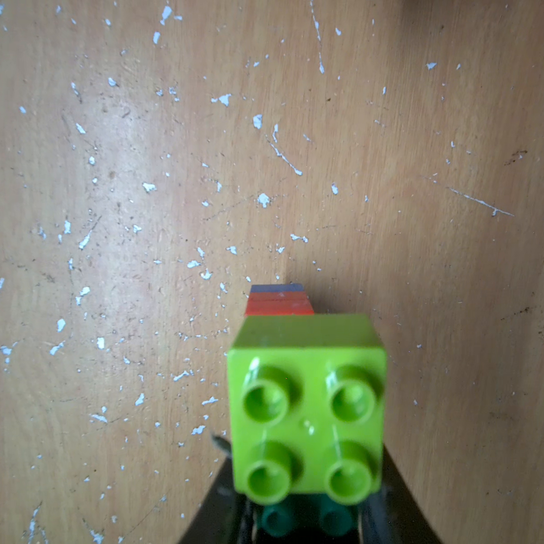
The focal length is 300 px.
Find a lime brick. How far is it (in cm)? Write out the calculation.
Position in the image: (305, 363)
Edge pixels: (230, 409), (384, 409)
Span in pixels = 384 - 230 = 154 px
True span: about 3.1 cm
Distance from the camera = focal length * true span / span in pixels = 300 * 3.1 / 154 = 6.0 cm
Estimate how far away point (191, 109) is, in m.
0.207
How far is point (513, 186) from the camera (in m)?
0.238
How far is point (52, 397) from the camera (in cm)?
22.8
